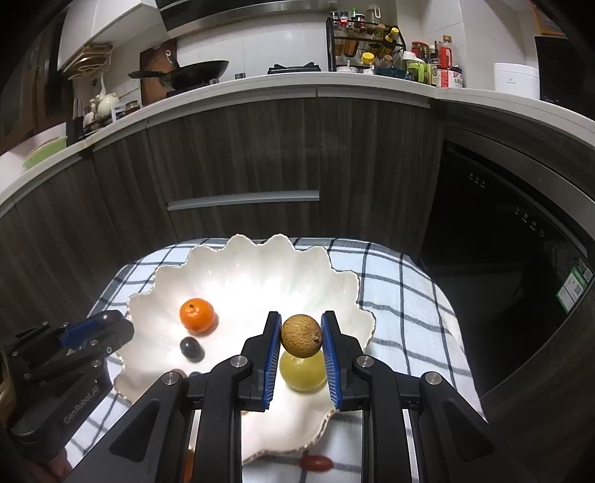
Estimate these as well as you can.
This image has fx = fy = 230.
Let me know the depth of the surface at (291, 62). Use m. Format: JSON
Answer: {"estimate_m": 0.850}
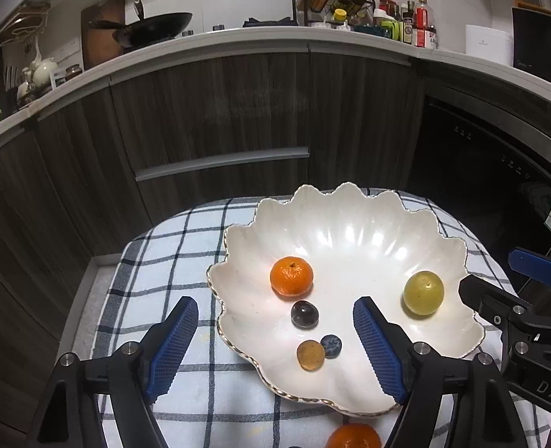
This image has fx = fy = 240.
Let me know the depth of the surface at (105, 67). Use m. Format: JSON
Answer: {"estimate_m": 0.449}
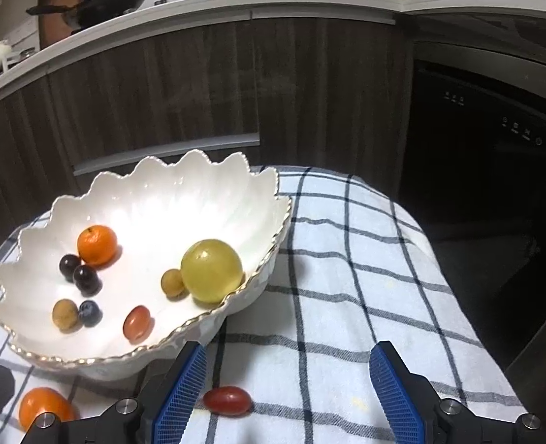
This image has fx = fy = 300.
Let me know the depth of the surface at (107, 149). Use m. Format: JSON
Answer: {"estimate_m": 0.772}
